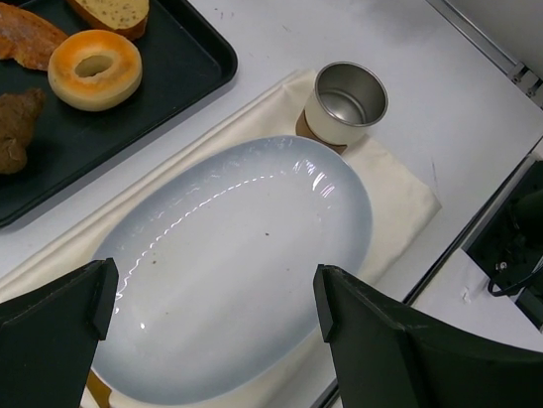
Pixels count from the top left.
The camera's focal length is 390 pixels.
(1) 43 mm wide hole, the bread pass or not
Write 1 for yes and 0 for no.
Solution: 0
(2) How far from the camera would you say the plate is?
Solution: 426 mm
